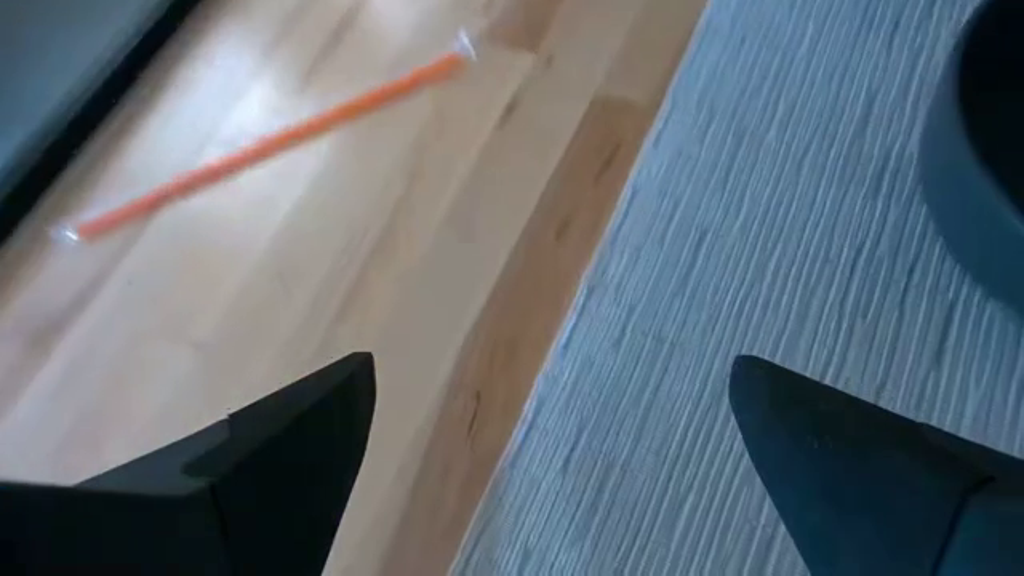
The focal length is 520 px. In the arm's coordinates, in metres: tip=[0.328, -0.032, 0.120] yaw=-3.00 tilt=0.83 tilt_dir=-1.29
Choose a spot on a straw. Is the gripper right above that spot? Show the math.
Straw: pixel (263, 143)
Going straight down, the gripper lands at: (585, 468)
Gap right in the image ≈ -0.185 m
Gap up in the image ≈ 0.197 m
Image right, in the arm's axes = (cos(yaw), sin(yaw)) = (cos(-3.00), sin(-3.00)) = (-0.990, -0.141)
Image up, in the arm's axes = (-sin(yaw), cos(yaw)) = (0.141, -0.990)
Move = gap right * image right + gap up * image up = -0.185 * (-0.990, -0.141) + 0.197 * (0.141, -0.990) = (0.211, -0.169) m
New position = tip + move = (0.328, -0.032) + (0.211, -0.169) = (0.539, -0.201) m
Distance to move = sqrt(0.211^2 + (-0.169)^2) = 0.270 m
Lined up (within 0.02 m)? 0.270 >= 0.02, so no
